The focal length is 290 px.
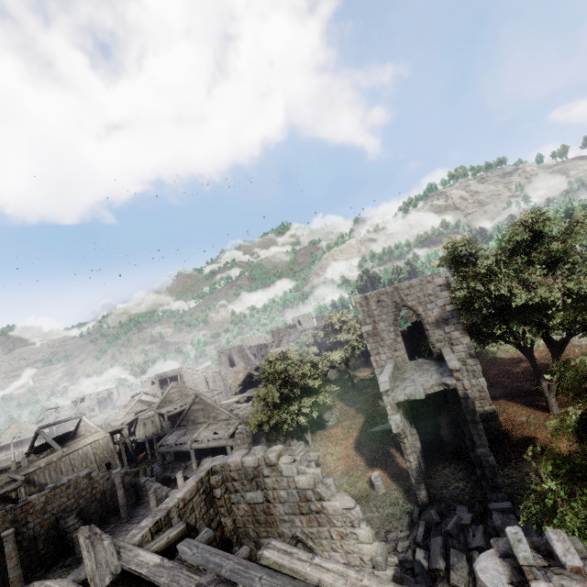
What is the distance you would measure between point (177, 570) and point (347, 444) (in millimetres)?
16288

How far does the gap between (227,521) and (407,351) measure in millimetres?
18110

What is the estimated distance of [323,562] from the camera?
6922mm

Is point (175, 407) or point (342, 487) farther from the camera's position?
point (175, 407)

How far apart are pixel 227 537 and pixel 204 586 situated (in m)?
5.29

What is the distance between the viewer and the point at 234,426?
26.9 meters

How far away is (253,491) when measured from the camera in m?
10.9

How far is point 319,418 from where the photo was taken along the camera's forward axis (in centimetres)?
2609

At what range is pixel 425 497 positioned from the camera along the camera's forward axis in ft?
46.2

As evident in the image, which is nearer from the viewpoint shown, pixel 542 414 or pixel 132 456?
pixel 542 414

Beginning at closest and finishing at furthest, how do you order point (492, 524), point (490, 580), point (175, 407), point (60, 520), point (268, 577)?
1. point (490, 580)
2. point (268, 577)
3. point (492, 524)
4. point (60, 520)
5. point (175, 407)

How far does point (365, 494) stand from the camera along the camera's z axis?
16.2 meters

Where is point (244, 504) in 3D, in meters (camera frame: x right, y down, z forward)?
(-1.85, 7.96, 11.05)

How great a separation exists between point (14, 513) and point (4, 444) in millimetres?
61518

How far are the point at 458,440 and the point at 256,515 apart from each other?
12434 mm

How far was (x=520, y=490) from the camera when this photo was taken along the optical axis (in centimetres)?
1348

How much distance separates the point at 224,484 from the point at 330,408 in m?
19.0

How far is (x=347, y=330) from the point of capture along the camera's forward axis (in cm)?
3184

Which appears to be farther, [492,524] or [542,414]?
[542,414]

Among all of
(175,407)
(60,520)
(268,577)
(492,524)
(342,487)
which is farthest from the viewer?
(175,407)

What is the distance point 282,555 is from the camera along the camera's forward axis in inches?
280

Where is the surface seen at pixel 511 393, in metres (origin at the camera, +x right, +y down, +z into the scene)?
(15.48, 7.14, 20.86)

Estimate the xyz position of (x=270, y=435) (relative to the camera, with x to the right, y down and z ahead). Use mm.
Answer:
(-1720, 10418, 21578)
